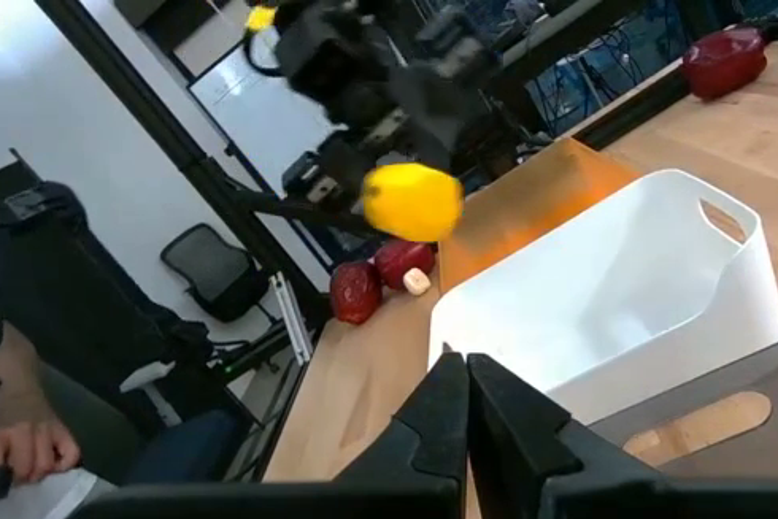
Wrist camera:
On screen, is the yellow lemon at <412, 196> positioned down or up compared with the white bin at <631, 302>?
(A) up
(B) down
A
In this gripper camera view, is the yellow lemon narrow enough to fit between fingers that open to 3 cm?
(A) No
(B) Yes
A
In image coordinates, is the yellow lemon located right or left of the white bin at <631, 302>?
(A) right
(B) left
B
